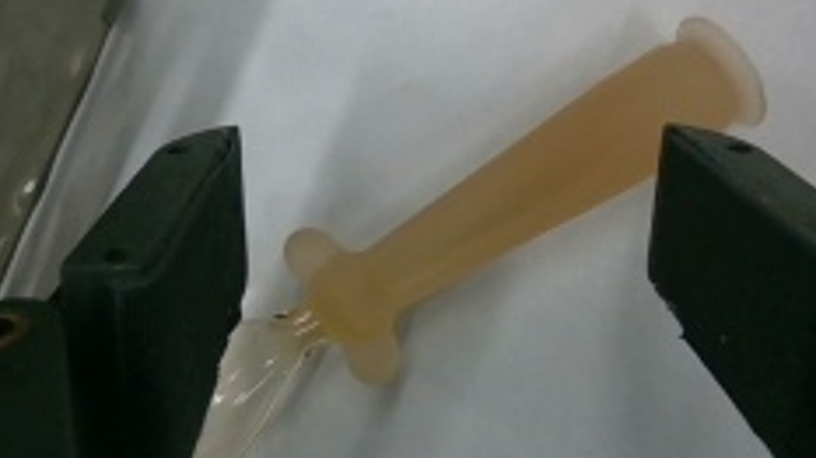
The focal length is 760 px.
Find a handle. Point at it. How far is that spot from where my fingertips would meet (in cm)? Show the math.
Where the fingertips would meet: at (456, 177), depth ≈ 11.4 cm
Handle: at (586, 155), depth ≈ 12.4 cm
Forward = object depth - fingertip depth = 12.4 - 11.4 = 1.0 cm
Right of the fingertips ≈ 2.2 cm
Down from the fingertips ≈ -0.3 cm
Distance = √(forward² + right² + down²) = √(1.0² + 2.2² + (-0.3)²) = 2.4 cm
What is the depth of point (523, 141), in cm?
12.7
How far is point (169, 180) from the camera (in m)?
0.083
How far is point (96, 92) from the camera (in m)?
0.137
